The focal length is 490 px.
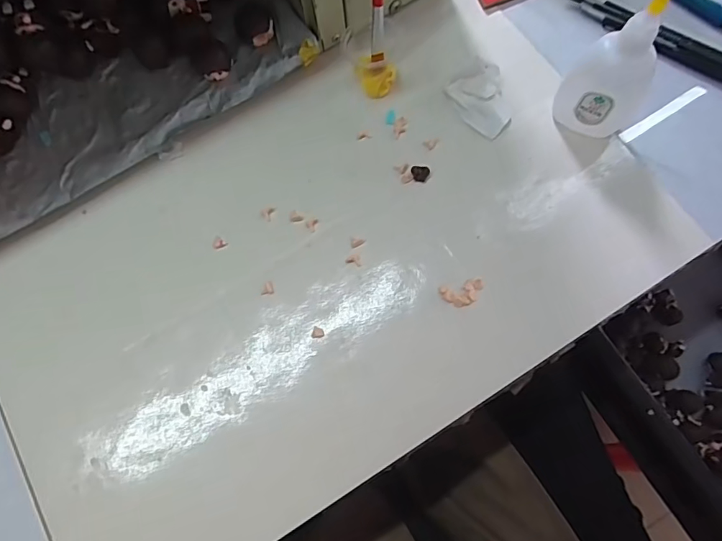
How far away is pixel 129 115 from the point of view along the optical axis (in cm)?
31.7

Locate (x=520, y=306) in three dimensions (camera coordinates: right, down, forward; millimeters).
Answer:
(92, 21, 281)

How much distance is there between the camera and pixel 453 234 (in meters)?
0.297

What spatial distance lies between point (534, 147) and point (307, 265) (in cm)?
16.1

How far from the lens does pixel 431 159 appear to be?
0.309m

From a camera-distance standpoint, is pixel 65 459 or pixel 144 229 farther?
pixel 144 229

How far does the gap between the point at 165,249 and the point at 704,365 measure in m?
0.562

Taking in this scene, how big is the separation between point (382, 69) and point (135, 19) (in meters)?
0.162

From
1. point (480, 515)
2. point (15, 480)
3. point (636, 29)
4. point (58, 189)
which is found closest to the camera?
point (636, 29)

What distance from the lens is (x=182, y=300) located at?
0.291 metres

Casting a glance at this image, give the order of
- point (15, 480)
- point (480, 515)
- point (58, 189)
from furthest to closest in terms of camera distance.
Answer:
1. point (480, 515)
2. point (58, 189)
3. point (15, 480)

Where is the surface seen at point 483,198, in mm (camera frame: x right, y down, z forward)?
(75, -44, 299)

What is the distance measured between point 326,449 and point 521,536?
0.225 meters

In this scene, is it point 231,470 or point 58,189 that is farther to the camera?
point 58,189

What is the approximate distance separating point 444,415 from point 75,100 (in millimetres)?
311

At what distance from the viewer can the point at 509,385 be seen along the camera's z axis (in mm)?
279

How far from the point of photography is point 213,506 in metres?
0.266

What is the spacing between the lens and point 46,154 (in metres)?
0.311

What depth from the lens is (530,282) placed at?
28.6 cm

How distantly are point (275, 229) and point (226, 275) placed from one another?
0.134 feet

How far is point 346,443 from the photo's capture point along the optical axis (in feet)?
0.885

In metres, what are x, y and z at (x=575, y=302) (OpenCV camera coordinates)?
(0.124, 0.018, 0.281)
